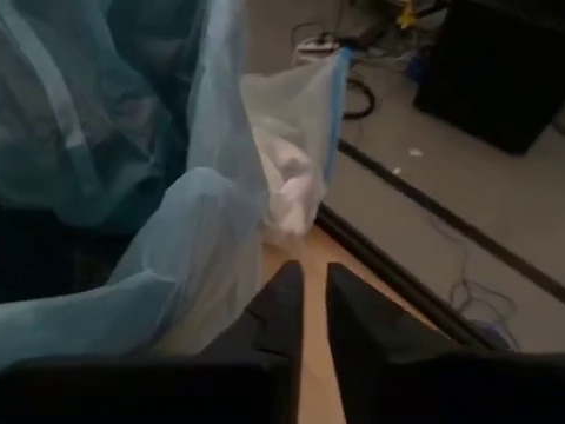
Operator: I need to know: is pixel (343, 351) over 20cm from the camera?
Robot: Nope
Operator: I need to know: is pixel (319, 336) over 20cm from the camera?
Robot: Yep
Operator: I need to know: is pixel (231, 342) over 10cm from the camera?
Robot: Nope
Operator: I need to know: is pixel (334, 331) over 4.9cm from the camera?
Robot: Yep
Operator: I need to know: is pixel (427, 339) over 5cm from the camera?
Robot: Yep
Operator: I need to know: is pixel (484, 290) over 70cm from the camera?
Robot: Yep
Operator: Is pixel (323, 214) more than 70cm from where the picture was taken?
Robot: Nope
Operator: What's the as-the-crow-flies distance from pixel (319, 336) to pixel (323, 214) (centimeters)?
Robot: Approx. 15.3cm
